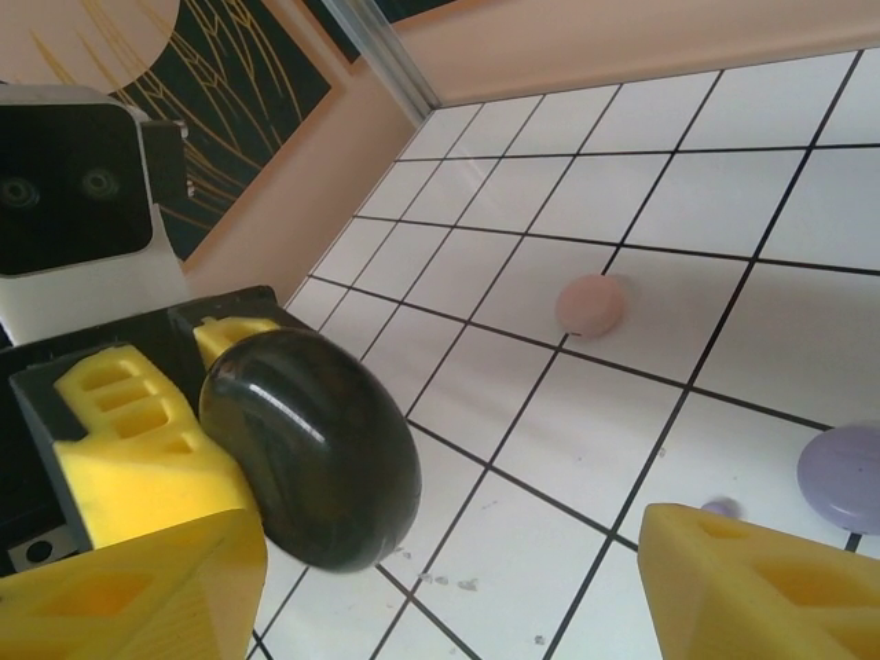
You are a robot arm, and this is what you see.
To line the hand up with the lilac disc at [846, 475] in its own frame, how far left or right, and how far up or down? Right: 182 millimeters; down: 93 millimeters.
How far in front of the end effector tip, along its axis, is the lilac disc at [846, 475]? 123 millimeters.
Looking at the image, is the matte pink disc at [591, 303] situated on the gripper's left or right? Right.
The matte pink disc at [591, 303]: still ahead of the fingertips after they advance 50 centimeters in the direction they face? No.
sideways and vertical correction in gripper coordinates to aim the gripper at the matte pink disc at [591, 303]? Right: 106 millimeters; down: 81 millimeters.
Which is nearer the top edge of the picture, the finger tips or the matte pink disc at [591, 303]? The matte pink disc at [591, 303].
